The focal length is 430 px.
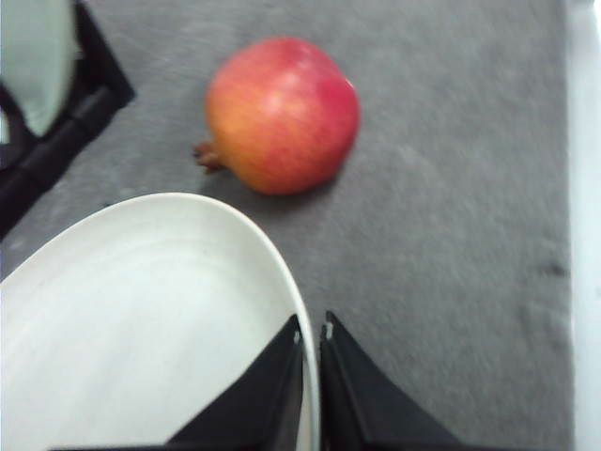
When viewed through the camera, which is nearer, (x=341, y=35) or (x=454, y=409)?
(x=454, y=409)

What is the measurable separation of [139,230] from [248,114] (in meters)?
0.071

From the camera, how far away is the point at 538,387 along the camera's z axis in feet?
0.532

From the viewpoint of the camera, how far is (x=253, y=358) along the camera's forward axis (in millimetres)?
150

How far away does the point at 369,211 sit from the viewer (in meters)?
0.229

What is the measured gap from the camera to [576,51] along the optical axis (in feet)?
0.915

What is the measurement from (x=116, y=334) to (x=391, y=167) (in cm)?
16.4

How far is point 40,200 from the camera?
289 mm

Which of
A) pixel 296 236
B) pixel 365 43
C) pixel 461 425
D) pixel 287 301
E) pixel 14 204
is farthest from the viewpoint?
pixel 365 43

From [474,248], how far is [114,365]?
16.7 centimetres

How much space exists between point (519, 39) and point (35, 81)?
329 millimetres

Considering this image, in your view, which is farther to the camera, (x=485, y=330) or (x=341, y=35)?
(x=341, y=35)

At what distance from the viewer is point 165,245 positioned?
182 mm

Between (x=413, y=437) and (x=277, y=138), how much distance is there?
0.151 meters

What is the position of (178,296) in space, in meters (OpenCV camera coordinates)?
(-0.055, 0.029, 0.175)

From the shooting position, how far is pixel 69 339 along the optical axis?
0.185 meters

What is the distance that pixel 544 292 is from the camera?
0.606 ft

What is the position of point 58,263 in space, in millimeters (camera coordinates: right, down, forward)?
(-114, 17, 192)

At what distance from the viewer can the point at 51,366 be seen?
180 mm

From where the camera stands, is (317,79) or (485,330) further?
(317,79)

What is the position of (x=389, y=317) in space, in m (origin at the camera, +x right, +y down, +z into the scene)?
(0.034, 0.041, 0.190)

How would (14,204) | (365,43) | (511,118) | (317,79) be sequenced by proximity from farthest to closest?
1. (365,43)
2. (14,204)
3. (511,118)
4. (317,79)

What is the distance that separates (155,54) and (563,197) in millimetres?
348
